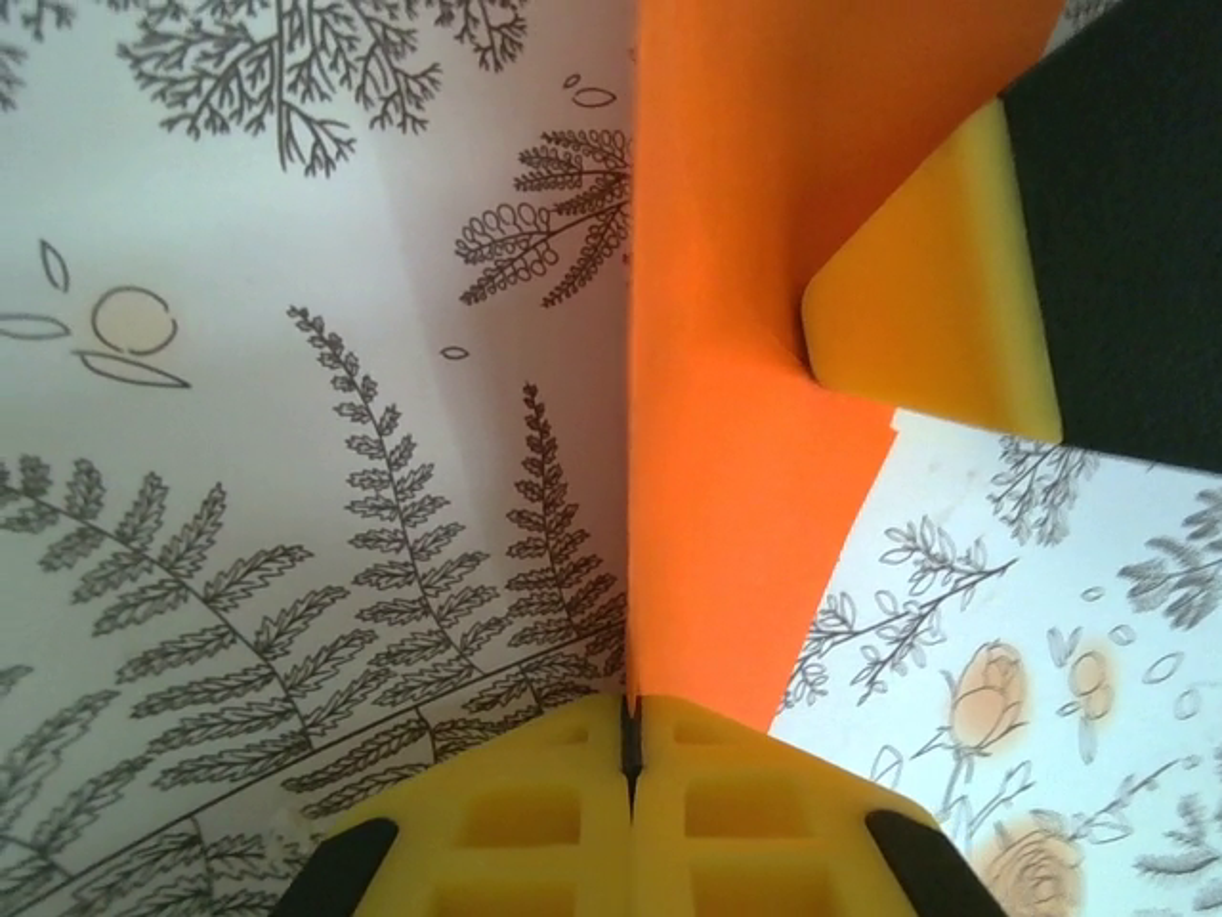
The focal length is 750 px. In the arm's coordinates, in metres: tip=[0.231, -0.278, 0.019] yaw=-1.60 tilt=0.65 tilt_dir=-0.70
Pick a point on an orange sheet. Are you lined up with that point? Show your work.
Orange sheet: pixel (787, 113)
Where the gripper would land, going straight down: (613, 719)
Offset right in the image ≈ 0.028 m
Offset up in the image ≈ 0.085 m
Image right, in the arm's axes = (cos(yaw), sin(yaw)) = (cos(-1.60), sin(-1.60)) = (-0.029, -1.000)
Image up, in the arm's axes = (-sin(yaw), cos(yaw)) = (1.000, -0.029)
Move = offset right × image right + offset up × image up = 0.028 × (-0.029, -1.000) + 0.085 × (1.000, -0.029) = (0.084, -0.030) m
New position = tip + move = (0.231, -0.278) + (0.084, -0.030) = (0.315, -0.308) m
Length of the move = √(0.084² + (-0.030)²) = 0.089 m
Lined up (within 0.02 m)? 0.089 ≥ 0.02, so no
